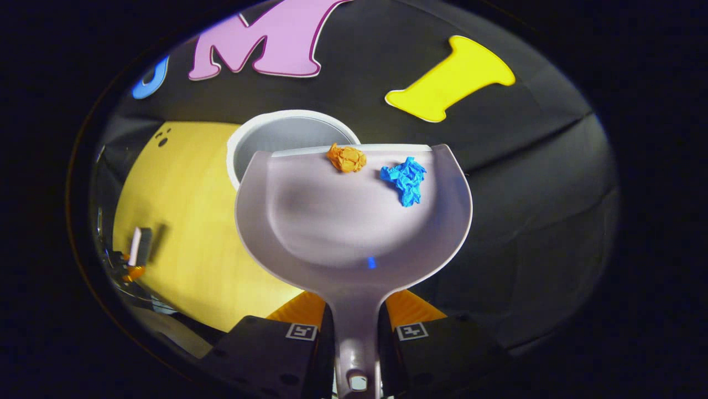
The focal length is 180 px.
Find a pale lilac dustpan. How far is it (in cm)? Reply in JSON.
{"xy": [354, 221], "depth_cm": 17.2}
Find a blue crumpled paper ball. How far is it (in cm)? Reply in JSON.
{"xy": [405, 179], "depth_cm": 17.1}
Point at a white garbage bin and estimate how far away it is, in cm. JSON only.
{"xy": [276, 138], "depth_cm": 32.7}
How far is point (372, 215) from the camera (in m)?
0.173
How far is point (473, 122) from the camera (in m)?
0.310
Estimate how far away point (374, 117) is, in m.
0.400
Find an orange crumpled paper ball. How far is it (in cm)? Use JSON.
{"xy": [347, 157], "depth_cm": 17.7}
